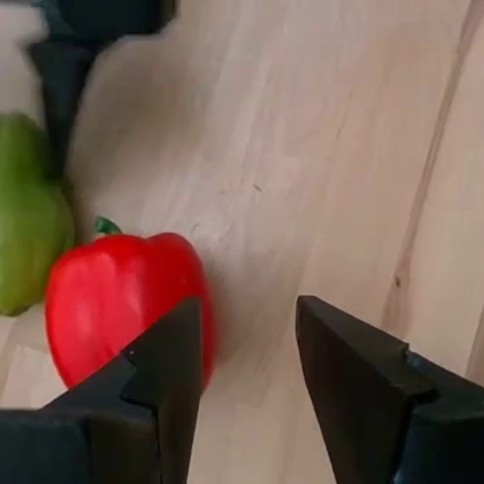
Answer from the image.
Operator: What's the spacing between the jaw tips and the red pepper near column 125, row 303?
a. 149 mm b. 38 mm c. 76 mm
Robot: c
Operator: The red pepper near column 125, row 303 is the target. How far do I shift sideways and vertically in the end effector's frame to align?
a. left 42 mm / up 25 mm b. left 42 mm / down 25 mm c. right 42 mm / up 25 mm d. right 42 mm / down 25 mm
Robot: b
